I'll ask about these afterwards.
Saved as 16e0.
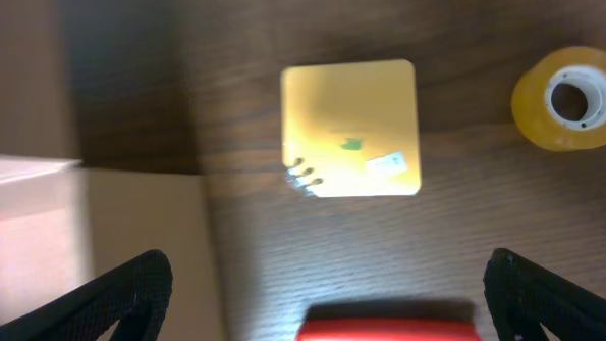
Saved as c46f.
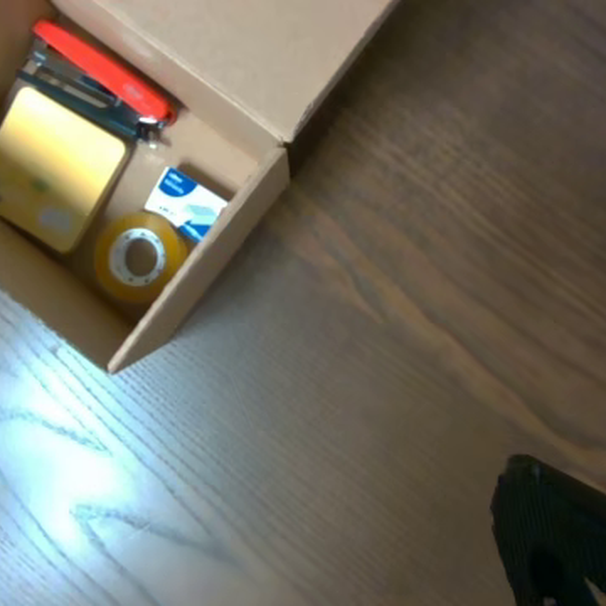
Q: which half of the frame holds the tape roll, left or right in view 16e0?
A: right
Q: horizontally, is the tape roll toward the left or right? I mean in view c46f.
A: left
